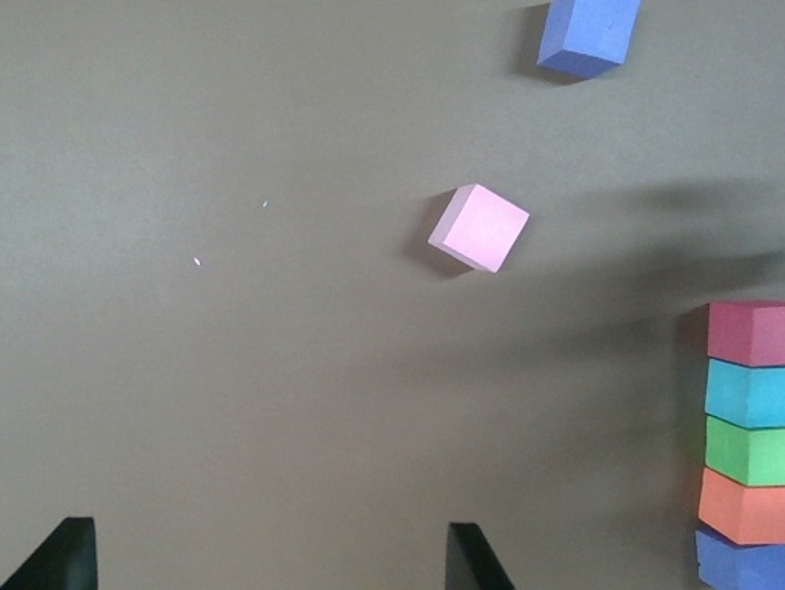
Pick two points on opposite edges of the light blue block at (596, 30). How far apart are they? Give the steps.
Actual size ≈ 7.8 cm
Edge pixels: (546, 18), (630, 39)
Size in pixels = √((630 - 546)² + (39 - 18)²) = 87 px
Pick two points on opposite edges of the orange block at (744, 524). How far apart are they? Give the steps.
Actual size ≈ 6.3 cm
Edge pixels: (740, 545), (752, 487)
Size in pixels = √((752 - 740)² + (545 - 487)²) = 59 px
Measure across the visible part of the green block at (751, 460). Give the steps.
Actual size ≈ 5.9 cm
Edge pixels: (751, 430), (751, 486)
Size in pixels = 486 - 430 = 56 px
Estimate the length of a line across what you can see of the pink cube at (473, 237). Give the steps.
Actual size ≈ 6.9 cm
Edge pixels: (460, 261), (497, 195)
Size in pixels = √((497 - 460)² + (261 - 195)²) = 76 px
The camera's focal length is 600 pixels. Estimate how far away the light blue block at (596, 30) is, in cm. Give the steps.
Depth = focal length · actual size / size in pixels = 600 · 7.8 / 87 = 53.8 cm
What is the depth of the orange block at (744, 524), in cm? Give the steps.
Depth = focal length · actual size / size in pixels = 600 · 6.3 / 59 = 64.1 cm
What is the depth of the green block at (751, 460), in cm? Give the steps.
Depth = focal length · actual size / size in pixels = 600 · 5.9 / 56 = 63.2 cm
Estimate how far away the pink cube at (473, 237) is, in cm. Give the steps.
Depth = focal length · actual size / size in pixels = 600 · 6.9 / 76 = 54.5 cm
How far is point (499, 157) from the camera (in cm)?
60.6
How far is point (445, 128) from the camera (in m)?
0.60
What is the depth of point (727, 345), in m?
0.63
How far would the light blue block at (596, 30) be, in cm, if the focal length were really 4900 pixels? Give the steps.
Depth = focal length · actual size / size in pixels = 4900 · 7.8 / 87 = 439.3 cm
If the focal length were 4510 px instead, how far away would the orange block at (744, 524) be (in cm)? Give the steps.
Depth = focal length · actual size / size in pixels = 4510 · 6.3 / 59 = 481.6 cm
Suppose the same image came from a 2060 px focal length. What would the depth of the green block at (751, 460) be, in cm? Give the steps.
Depth = focal length · actual size / size in pixels = 2060 · 5.9 / 56 = 217.0 cm
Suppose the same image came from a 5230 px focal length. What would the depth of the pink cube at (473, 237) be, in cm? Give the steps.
Depth = focal length · actual size / size in pixels = 5230 · 6.9 / 76 = 474.8 cm
